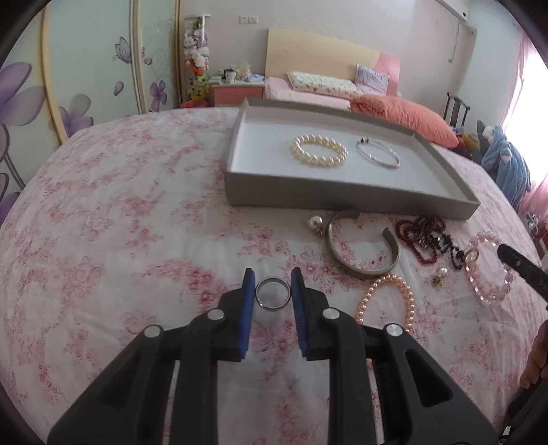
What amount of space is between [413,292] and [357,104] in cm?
153.8

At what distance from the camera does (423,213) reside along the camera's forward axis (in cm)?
18.9

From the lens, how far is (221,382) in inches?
3.53

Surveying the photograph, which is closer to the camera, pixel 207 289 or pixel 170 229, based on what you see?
pixel 207 289

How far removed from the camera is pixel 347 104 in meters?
1.43

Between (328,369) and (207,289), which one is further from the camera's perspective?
(207,289)

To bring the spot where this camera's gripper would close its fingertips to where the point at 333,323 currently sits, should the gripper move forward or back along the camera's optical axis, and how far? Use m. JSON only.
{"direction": "back", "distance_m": 0.062}

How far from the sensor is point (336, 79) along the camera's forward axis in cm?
163.8

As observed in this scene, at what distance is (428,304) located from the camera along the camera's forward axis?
12.8cm

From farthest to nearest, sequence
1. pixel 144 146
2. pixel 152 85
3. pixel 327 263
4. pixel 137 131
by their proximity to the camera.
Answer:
1. pixel 152 85
2. pixel 137 131
3. pixel 144 146
4. pixel 327 263

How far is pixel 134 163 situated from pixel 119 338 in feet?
0.66

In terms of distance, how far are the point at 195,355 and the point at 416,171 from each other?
345 millimetres

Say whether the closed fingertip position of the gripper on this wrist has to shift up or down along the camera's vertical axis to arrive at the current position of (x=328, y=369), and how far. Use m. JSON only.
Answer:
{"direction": "down", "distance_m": 0.051}

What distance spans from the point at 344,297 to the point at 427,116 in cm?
146.3

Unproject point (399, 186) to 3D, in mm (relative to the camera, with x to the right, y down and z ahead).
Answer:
(158, -47, 227)

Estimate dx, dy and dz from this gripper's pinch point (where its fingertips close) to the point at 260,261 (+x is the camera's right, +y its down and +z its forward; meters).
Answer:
(-0.009, -0.008, 0.015)

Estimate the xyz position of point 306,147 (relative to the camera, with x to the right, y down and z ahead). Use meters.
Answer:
(0.041, -0.097, 0.253)

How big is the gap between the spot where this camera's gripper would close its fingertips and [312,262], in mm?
35

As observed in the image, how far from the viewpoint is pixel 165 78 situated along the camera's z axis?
1332mm

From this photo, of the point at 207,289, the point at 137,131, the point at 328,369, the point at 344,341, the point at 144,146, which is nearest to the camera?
the point at 344,341

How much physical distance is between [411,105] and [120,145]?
59.35 inches

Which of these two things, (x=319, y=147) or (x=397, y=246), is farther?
(x=319, y=147)

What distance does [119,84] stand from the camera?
769 millimetres

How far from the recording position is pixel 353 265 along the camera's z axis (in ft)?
0.49

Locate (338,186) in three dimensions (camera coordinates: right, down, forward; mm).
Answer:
(52, -29, 161)

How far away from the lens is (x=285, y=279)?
138mm
